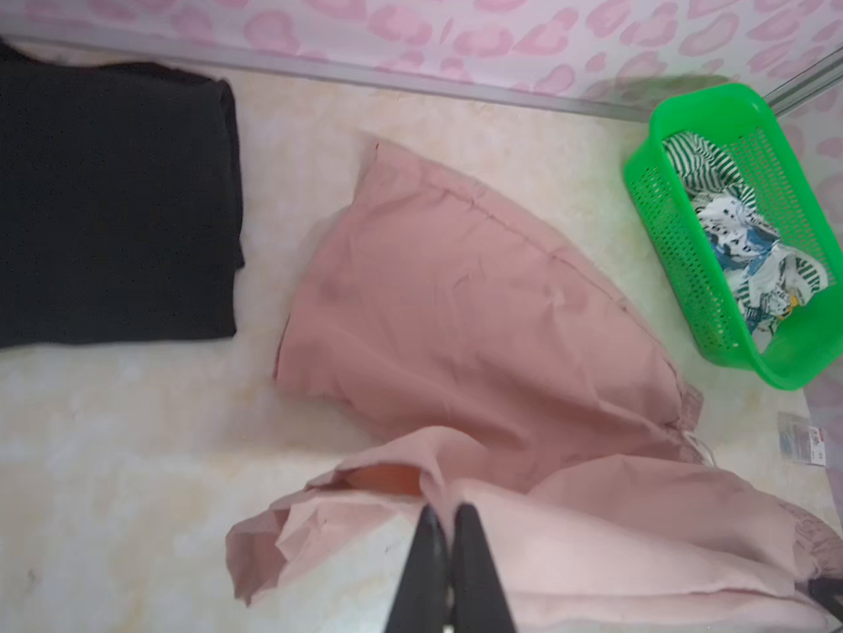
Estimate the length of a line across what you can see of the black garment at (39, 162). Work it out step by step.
Physical size ≈ 21.1 cm
Endpoints: (39, 61), (39, 341)
Size in the image = 341 − 61 = 280 px
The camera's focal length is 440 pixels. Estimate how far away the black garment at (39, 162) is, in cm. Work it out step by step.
Depth = focal length × physical size ÷ size in the image = 440 × 21.1 ÷ 280 = 33.2 cm
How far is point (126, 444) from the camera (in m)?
0.357
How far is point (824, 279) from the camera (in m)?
0.624
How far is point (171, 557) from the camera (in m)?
0.350
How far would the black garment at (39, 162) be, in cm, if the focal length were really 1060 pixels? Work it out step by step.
Depth = focal length × physical size ÷ size in the image = 1060 × 21.1 ÷ 280 = 79.9 cm
